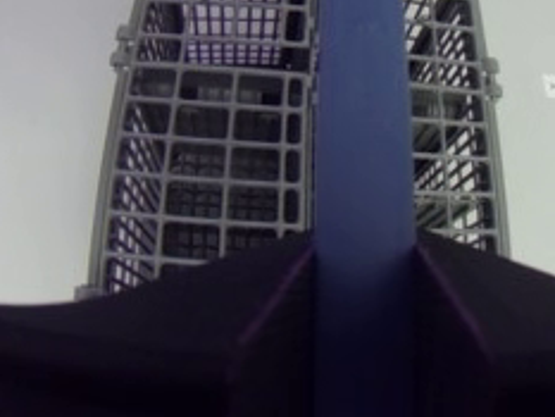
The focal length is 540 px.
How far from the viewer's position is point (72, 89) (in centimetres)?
32.1

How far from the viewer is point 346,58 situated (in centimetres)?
9.6

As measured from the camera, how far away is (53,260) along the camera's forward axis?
295 mm

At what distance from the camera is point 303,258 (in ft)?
0.26

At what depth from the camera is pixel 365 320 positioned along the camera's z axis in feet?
0.27

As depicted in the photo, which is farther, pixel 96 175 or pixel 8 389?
pixel 96 175

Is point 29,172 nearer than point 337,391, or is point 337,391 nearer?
point 337,391

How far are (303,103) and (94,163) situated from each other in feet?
0.54

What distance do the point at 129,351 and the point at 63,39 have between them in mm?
338

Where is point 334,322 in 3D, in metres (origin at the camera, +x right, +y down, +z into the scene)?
(0.008, 0.018, 0.083)

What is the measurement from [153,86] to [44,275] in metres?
0.15

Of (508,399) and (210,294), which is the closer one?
(508,399)

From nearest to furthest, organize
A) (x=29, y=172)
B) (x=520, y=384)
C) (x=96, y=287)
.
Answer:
(x=520, y=384) < (x=96, y=287) < (x=29, y=172)

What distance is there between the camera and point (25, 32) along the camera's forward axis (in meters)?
0.33

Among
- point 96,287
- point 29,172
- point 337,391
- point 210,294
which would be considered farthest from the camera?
point 29,172

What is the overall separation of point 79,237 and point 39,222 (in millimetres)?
27

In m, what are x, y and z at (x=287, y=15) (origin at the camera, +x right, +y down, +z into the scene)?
(0.003, -0.078, 0.211)

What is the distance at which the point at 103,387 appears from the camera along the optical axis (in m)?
0.04

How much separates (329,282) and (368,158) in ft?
0.07

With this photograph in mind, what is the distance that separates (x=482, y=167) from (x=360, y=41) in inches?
4.66

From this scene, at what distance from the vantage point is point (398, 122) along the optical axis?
9.0 cm

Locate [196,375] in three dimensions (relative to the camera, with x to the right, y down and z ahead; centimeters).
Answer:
(-0.6, 1.3, 4.0)

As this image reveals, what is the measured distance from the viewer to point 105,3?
338mm
